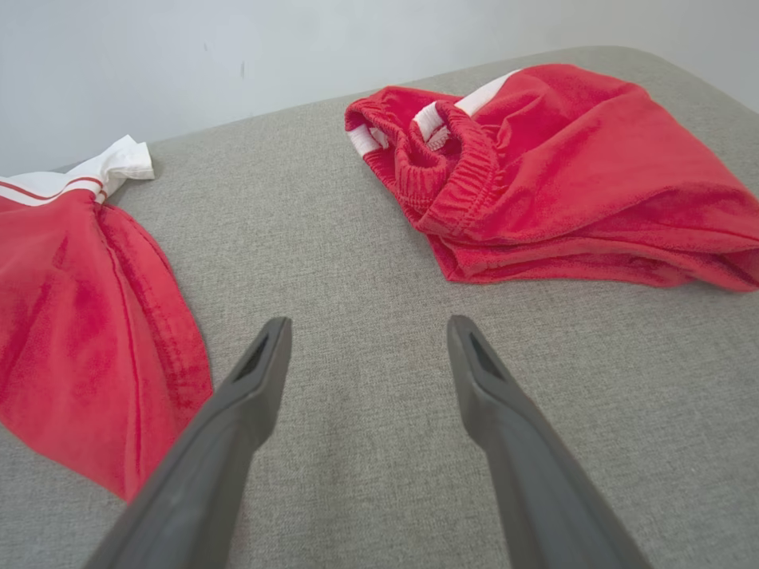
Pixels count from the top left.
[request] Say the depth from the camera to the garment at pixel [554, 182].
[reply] 17.3cm
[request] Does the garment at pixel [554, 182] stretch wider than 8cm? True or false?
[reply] true
